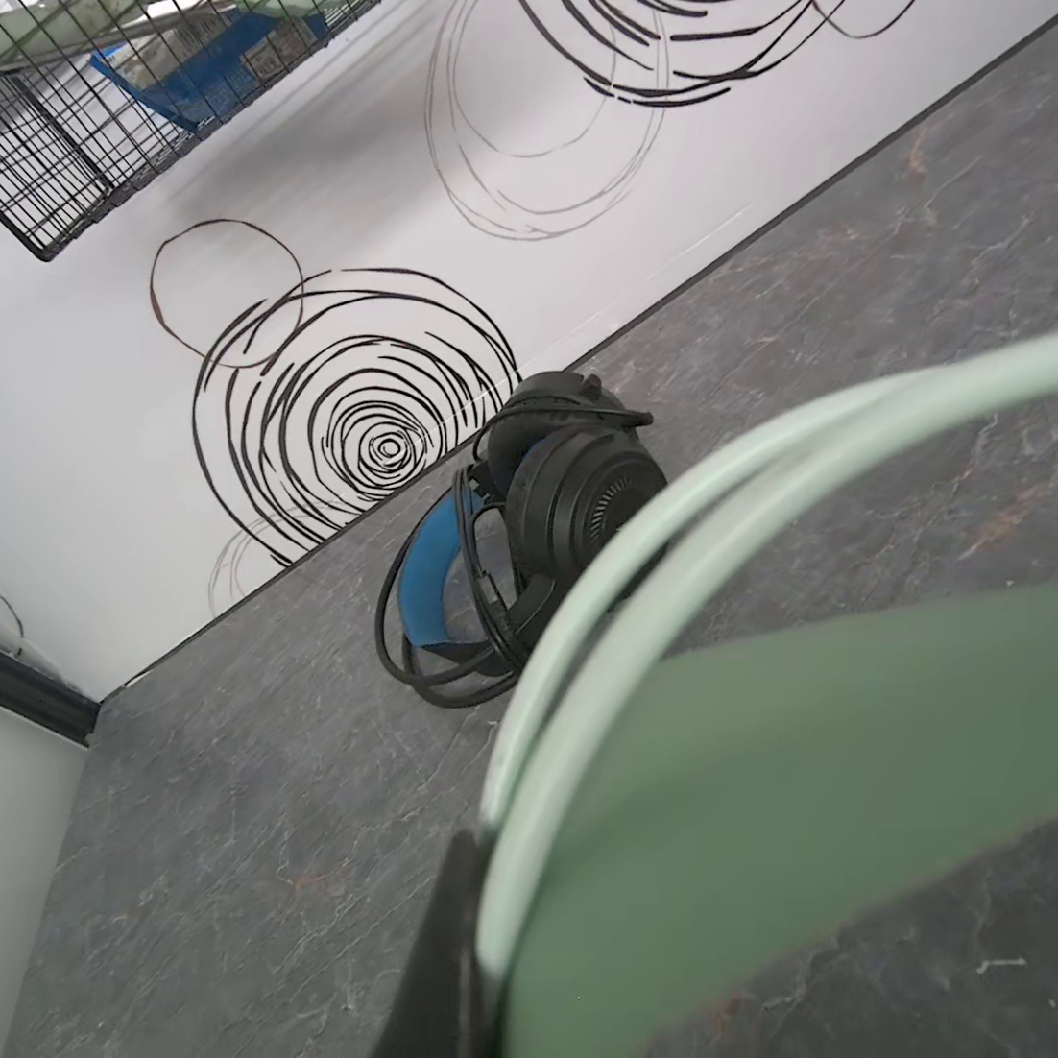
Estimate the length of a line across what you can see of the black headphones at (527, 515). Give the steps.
Real size ≈ 23.3 cm
Endpoints: (402, 681), (616, 399)
Apparent size = √((616 - 402)² + (681 - 399)²) = 354 px
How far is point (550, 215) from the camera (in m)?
0.556
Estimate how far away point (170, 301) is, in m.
0.531
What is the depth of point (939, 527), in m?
0.325
